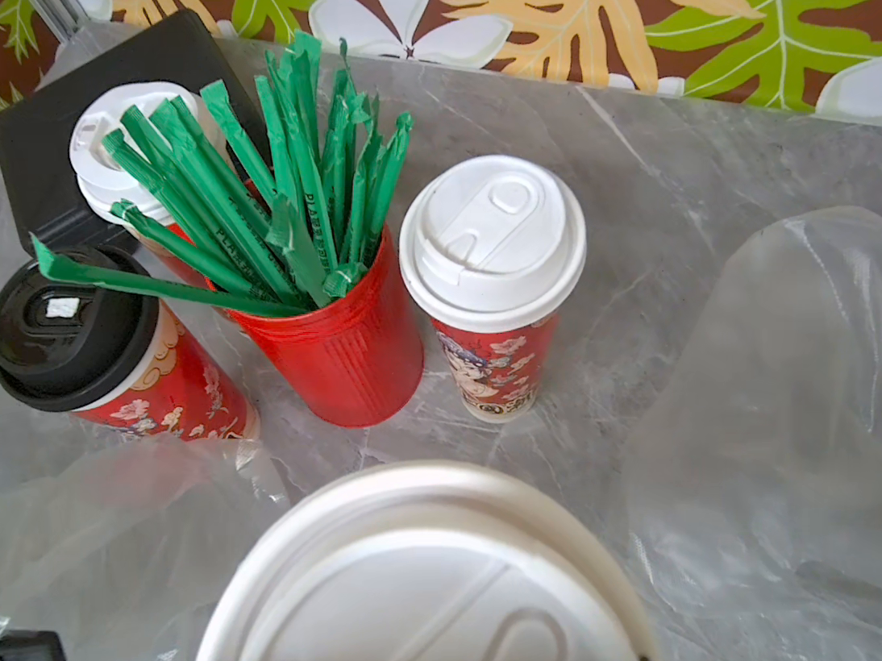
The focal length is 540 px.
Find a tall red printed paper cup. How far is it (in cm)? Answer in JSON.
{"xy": [493, 233], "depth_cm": 24.9}
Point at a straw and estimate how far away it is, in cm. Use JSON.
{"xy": [57, 267], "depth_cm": 16.9}
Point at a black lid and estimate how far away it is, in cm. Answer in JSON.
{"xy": [68, 334], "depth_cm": 26.6}
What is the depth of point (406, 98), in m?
0.541
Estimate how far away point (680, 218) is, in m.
0.444
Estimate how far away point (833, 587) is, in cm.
33.4
